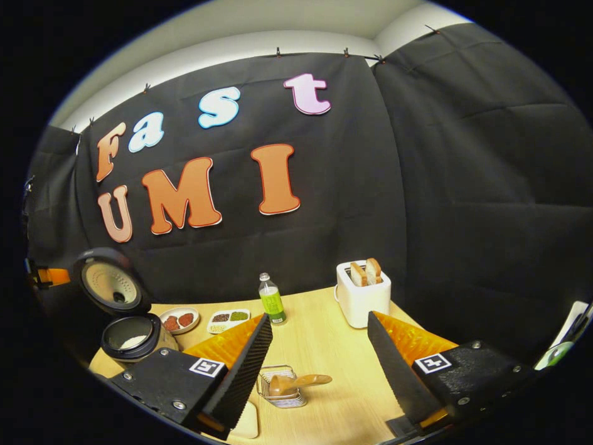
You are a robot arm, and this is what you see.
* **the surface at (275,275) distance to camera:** 853 millimeters
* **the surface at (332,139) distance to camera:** 780 millimeters
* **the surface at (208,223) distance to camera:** 787 millimeters
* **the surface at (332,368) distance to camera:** 346 millimeters
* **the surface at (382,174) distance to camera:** 815 millimeters
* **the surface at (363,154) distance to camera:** 796 millimeters
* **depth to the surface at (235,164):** 762 millimeters
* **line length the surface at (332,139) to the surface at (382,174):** 281 millimeters
